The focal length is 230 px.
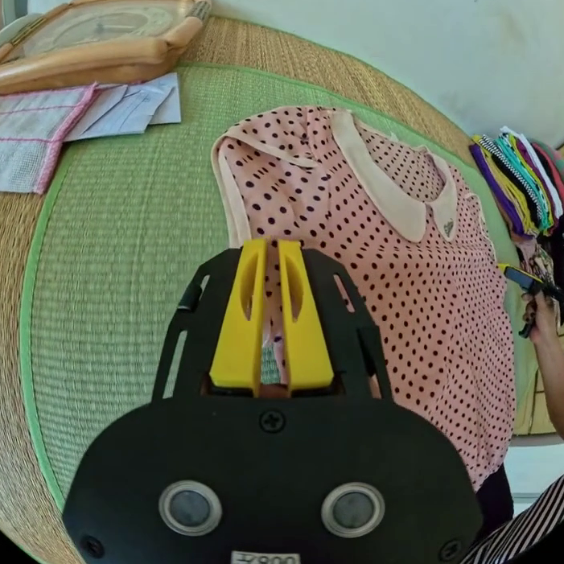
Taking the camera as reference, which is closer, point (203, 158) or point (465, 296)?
point (203, 158)

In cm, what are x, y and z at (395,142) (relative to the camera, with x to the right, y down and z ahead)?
(26.5, -30.9, 41.6)

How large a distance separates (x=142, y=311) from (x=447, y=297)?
0.461 m

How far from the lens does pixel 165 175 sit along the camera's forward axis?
0.748 ft

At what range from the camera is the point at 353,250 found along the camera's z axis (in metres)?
0.285

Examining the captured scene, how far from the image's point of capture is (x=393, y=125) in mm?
462

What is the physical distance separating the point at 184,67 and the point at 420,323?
606mm

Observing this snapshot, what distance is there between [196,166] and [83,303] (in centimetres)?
20.6

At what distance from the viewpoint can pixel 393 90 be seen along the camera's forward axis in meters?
0.559

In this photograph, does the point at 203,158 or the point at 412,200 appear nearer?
the point at 203,158

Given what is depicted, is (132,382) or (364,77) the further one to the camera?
(364,77)

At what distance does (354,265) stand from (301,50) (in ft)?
2.108

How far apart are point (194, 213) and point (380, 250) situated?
0.251 meters

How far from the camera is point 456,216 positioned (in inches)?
17.70

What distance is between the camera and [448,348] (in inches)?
12.66

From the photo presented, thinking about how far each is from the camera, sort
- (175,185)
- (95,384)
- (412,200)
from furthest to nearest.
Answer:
(412,200) > (175,185) > (95,384)

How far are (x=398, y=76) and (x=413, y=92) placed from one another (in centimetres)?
11.5

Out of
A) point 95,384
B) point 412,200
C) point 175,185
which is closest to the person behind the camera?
point 95,384

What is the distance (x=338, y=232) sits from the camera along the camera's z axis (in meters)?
0.282

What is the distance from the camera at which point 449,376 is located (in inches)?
12.04

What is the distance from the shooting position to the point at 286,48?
399 millimetres

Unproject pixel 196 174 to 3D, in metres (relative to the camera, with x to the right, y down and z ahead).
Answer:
(-0.104, -0.129, 0.244)

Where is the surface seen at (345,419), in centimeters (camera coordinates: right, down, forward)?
(1.7, 3.6, 5.3)
